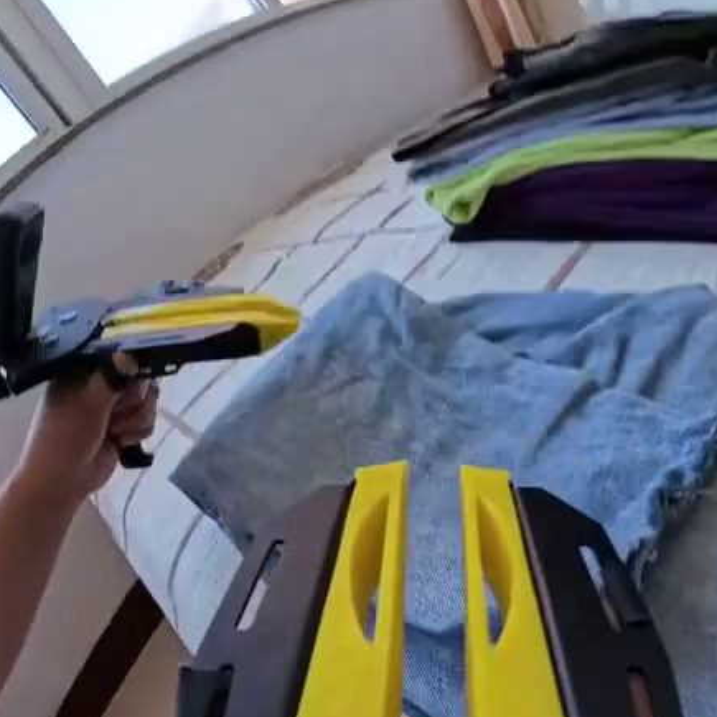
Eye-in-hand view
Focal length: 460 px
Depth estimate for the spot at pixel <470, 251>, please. Maybe 54.9 cm.
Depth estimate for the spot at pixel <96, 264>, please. Maybe 111.1 cm.
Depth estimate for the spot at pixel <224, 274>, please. Maybe 105.3 cm.
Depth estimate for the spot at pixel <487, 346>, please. Maybe 32.0 cm.
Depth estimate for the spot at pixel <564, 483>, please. Maybe 21.0 cm.
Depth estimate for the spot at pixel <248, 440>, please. Maybe 34.0 cm.
